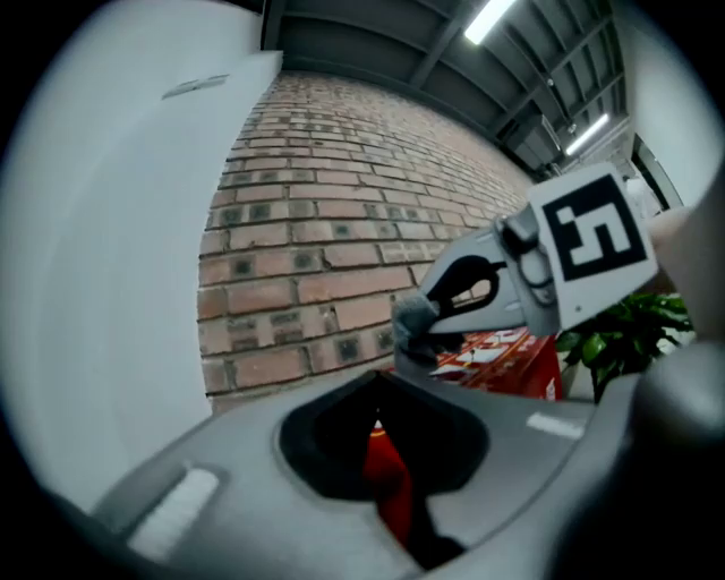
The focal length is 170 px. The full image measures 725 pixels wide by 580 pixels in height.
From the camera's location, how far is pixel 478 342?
0.275 m

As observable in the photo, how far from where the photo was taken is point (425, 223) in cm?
44.9

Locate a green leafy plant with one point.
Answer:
(624, 330)

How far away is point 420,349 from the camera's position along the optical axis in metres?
0.157

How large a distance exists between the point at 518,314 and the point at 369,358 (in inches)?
9.40

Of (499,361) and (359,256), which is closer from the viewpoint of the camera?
(499,361)

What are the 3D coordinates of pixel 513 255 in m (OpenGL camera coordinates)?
(0.110, 0.024, -0.108)

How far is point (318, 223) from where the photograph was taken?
337 mm

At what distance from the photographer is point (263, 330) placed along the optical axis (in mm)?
244

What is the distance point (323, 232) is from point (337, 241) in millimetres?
34

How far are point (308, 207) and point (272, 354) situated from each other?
297 millimetres

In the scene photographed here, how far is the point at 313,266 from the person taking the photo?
0.305 m

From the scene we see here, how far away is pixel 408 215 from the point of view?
1.428ft

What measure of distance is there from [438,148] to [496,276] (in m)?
0.970

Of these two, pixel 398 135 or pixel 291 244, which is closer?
pixel 291 244

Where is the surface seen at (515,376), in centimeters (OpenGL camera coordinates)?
(14.4, -8.9, -12.7)

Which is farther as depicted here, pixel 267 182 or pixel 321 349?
pixel 267 182

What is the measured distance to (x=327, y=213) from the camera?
0.353m
